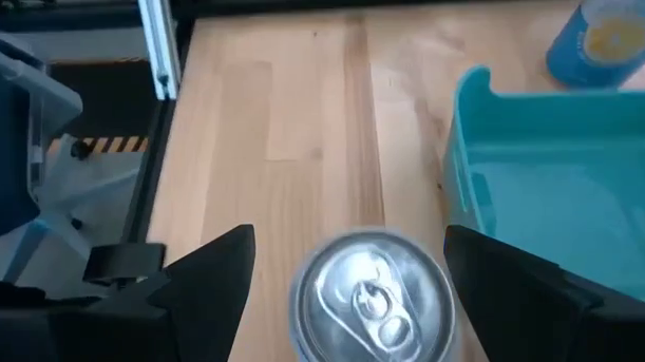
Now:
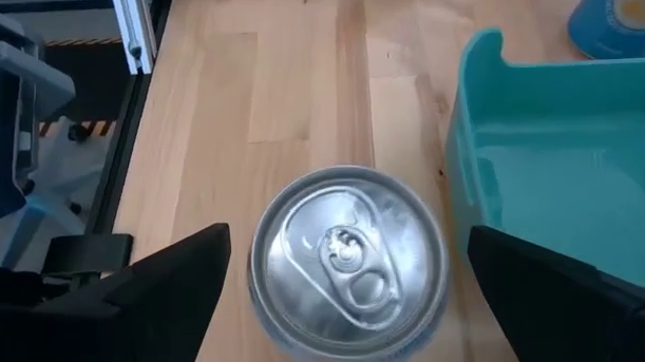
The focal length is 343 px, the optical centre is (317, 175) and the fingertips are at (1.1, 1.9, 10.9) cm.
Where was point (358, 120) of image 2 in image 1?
[364, 140]
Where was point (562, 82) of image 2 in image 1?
[542, 110]
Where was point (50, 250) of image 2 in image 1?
[91, 257]
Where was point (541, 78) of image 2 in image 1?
[524, 106]
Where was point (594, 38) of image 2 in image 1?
[569, 70]
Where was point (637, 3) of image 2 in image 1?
[602, 43]
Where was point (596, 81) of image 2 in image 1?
[572, 109]
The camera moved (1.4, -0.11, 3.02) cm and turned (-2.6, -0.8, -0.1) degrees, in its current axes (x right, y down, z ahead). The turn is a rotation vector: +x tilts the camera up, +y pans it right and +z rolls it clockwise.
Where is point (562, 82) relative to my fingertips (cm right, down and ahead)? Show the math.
Same point in image 1: (542, 110)
Lens distortion: small, but the point shifts too little to triangulate reliably
Estimated depth ≈ 21.1 cm
Right of the camera ≈ 15.2 cm
Down from the camera ≈ -5.8 cm
From the fingertips = (right, down, depth) − fingertips = (15.2, -5.8, 21.1) − (1.1, 1.9, 10.9) = (14.1, -7.7, 10.2) cm
Is that point where the fingertips would close? no
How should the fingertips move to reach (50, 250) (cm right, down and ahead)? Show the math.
Same point in image 1: (91, 257)
Lens distortion: small
Corrected for the turn = (91, 257) rotated by (2.6, 0.8, 0.1) degrees = (100, 240)
Disparity in x = 100 − 50 = 50 px
Pixels from centre = 100 − 317 = -217 px
Depth = (focal length × move right − pixels from centre × move ahead) / disparity = (343 × 1.4 − (-217) × 3.02) / 50 = (480.2 − (-655.34)) / 50 = 1135.54 / 50 = 22.7 cm
Right of the camera ≈ -17.9 cm
Down from the camera ≈ 5.1 cm
From the fingertips = (right, down, depth) − fingertips = (-17.9, 5.1, 22.7) − (1.1, 1.9, 10.9) = (-19.0, 3.2, 11.8) cm
Is that point where the fingertips would close? no
